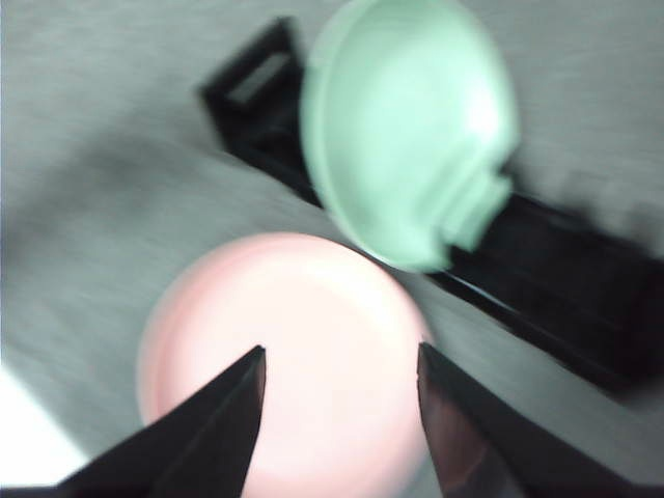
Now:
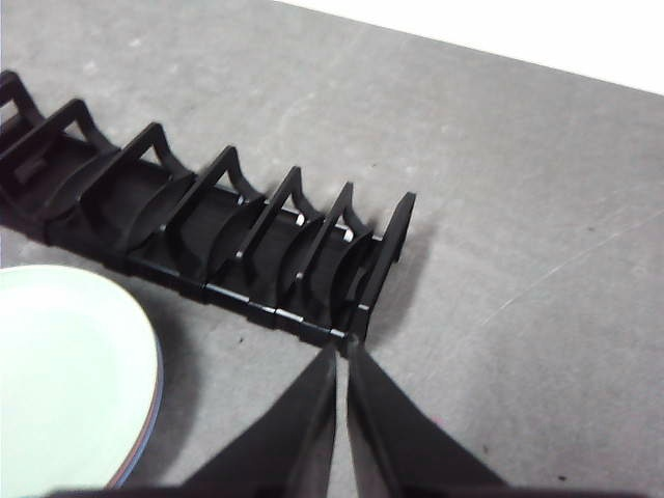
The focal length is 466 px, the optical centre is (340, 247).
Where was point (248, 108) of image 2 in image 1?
[509, 68]
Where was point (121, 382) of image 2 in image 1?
[386, 367]
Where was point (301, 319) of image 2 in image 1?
[572, 347]
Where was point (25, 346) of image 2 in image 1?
[300, 310]
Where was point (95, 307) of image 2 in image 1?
[364, 287]
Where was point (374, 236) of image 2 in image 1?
[661, 260]
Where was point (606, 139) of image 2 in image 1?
out of view
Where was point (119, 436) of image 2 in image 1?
[386, 421]
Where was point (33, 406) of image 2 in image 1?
[309, 370]
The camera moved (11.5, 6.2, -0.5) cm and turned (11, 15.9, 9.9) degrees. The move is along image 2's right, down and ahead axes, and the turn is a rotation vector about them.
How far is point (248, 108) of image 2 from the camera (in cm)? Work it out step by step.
Same point in image 1: (509, 68)
Lens distortion: small
With the camera's turn undone = (509, 68) rotated by (-11, -15.9, -9.9) degrees = (346, 158)
Shift in x = 346 - 248 = 98 px
Pixels from centre = 346 - 340 = 6 px
Depth = (focal length * move right - pixels from centre * move ahead) / shift = (466 * 11.5 - 6 * (-0.5)) / 98 = (5359 - (-3)) / 98 = 5362 / 98 = 54.7 cm
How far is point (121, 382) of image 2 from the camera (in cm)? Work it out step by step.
Same point in image 1: (386, 367)
Lens distortion: small
With the camera's turn undone = (386, 367) rotated by (-11, -15.9, -9.9) degrees = (284, 471)
Shift in x = 284 - 121 = 163 px
Pixels from centre = 284 - 340 = -56 px
Depth = (focal length * move right - pixels from centre * move ahead) / shift = (466 * 11.5 - (-56) * (-0.5)) / 163 = (5359 - 28) / 163 = 5331 / 163 = 32.7 cm
